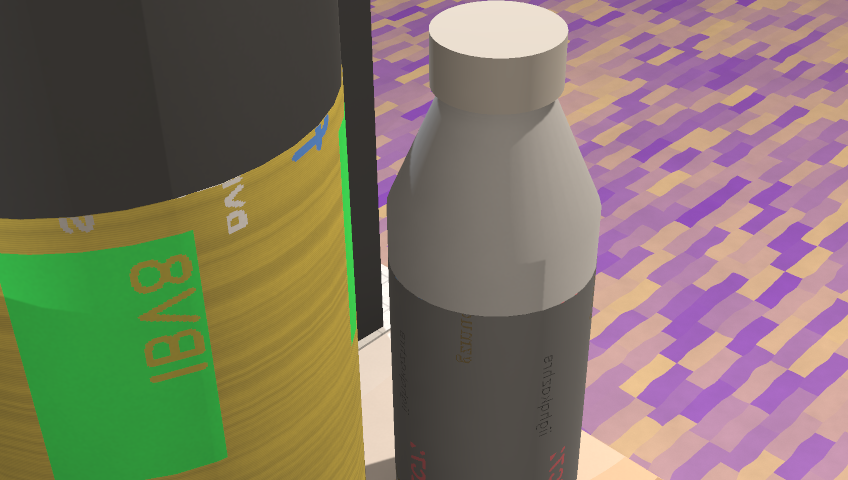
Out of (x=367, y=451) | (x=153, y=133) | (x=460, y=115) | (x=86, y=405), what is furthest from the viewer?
(x=367, y=451)

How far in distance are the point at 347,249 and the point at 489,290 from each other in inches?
1.81

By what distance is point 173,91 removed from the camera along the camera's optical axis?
0.164 m

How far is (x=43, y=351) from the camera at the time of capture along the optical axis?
184 mm

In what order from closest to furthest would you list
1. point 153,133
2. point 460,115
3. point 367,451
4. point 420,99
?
1. point 153,133
2. point 460,115
3. point 367,451
4. point 420,99

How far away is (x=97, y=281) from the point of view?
17.6 centimetres

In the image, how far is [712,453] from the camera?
118.5 centimetres

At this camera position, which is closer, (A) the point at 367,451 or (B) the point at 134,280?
(B) the point at 134,280

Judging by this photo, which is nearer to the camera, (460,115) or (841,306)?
(460,115)

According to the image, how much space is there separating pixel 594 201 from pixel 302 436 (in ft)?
0.295

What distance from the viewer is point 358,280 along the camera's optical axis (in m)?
0.372

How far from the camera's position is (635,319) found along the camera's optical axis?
1369 millimetres

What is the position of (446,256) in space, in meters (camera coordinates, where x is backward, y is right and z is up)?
(-0.252, 0.005, -0.004)

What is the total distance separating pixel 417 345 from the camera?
0.273 m

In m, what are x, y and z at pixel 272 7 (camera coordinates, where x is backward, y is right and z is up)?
(-0.171, -0.023, 0.035)

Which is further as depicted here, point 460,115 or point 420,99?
point 420,99

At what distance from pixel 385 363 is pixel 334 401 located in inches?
6.00

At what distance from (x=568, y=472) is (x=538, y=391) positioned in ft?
0.127

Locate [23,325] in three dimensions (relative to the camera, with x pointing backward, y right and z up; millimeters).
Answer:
(-181, -64, -14)

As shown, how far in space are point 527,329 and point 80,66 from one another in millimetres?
134

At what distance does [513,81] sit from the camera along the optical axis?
0.236 meters

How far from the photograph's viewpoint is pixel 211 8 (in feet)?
0.531

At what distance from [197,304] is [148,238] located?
1.6 centimetres
